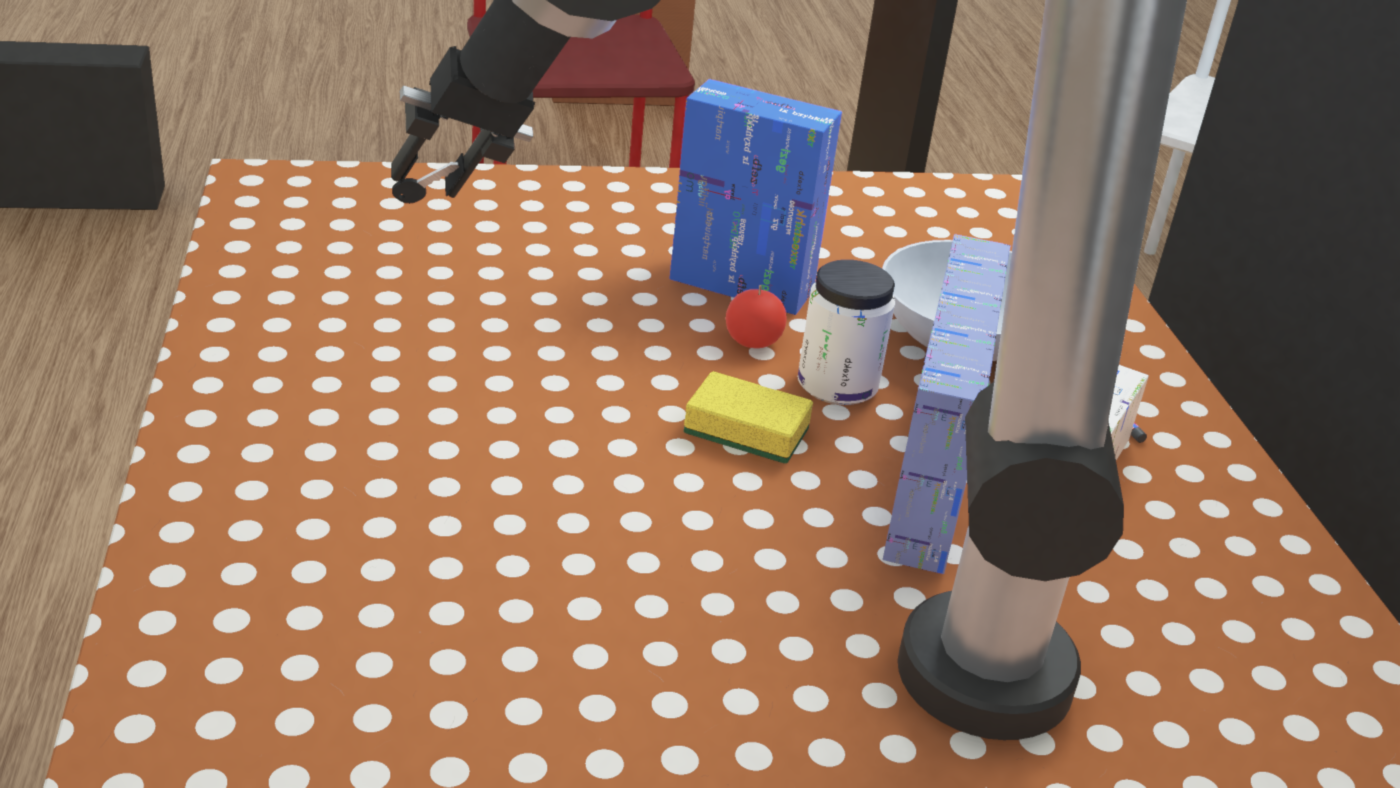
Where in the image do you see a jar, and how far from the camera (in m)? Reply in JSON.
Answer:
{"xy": [846, 332], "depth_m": 1.386}

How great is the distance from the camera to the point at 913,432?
1173 millimetres

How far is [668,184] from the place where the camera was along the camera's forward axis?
1.80 metres

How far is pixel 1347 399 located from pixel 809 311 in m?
0.65

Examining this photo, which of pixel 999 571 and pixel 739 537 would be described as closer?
pixel 999 571

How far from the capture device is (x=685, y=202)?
155.5 cm

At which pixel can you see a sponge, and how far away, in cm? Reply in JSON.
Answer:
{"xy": [748, 417], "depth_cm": 134.8}

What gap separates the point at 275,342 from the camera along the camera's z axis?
1436 millimetres

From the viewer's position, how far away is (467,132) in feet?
12.78

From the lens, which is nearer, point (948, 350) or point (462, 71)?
point (462, 71)

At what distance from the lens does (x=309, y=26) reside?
4.41 metres

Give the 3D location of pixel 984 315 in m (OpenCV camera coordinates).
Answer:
(0.240, -0.066, 1.257)

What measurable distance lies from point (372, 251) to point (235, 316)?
187mm

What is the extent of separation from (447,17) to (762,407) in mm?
3520

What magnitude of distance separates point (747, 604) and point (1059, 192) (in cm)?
45.3

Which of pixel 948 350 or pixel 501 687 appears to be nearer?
pixel 501 687

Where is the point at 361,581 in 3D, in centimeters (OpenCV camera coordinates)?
(-26.5, 14.7, 116.5)

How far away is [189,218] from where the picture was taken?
132.74 inches

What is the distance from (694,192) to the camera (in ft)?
5.07
